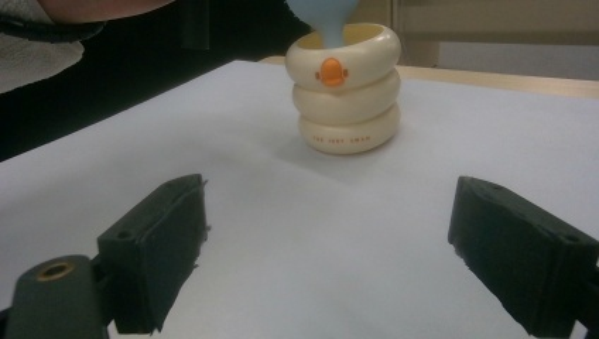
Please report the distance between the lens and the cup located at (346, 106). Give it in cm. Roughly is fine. About 26 centimeters
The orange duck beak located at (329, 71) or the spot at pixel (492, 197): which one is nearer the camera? The spot at pixel (492, 197)
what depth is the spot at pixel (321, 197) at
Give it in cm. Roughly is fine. About 26 centimeters
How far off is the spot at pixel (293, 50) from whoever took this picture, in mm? About 269 millimeters
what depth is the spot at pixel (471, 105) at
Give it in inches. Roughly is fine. About 13 inches
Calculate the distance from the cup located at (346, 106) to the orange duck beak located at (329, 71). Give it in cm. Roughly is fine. About 3 centimeters
